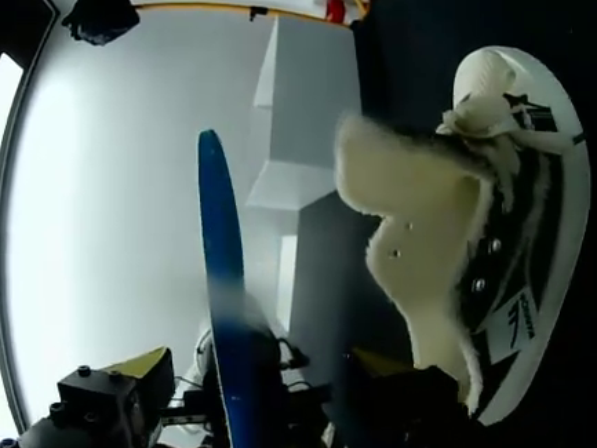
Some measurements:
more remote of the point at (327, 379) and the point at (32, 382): The point at (32, 382).
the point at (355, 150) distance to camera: 14 centimetres.
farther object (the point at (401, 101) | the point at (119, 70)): The point at (119, 70).
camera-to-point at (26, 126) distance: 128 centimetres.
